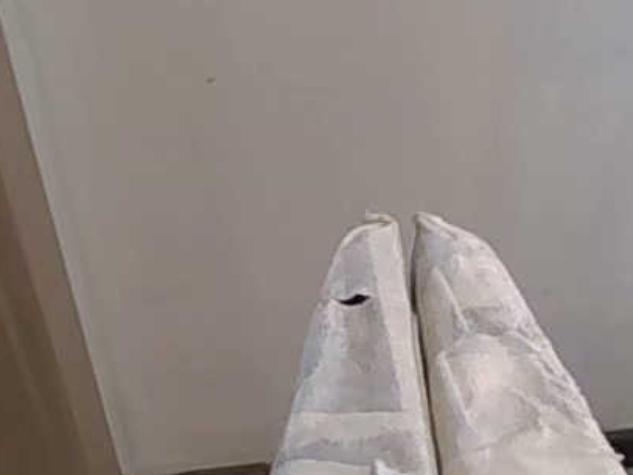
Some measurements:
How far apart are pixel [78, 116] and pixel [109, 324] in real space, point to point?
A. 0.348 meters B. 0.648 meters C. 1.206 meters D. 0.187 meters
D
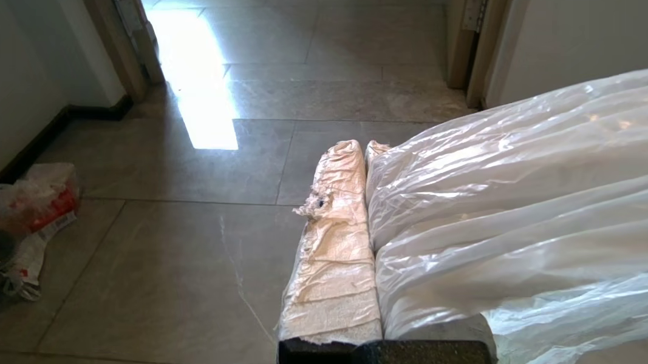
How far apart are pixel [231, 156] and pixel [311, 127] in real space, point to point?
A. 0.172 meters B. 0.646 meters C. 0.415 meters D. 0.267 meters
D
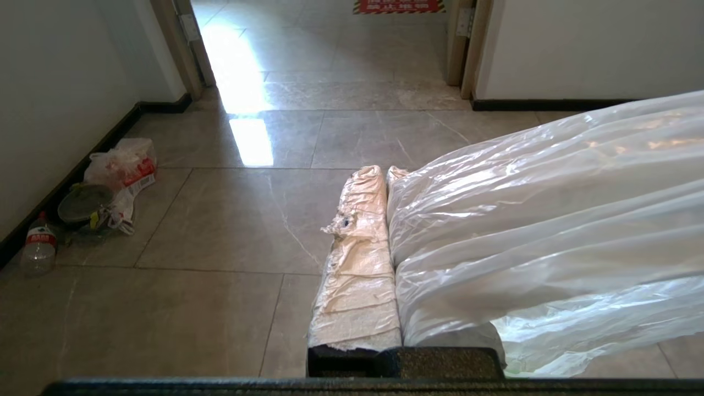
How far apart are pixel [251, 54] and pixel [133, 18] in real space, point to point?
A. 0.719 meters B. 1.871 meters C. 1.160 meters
A
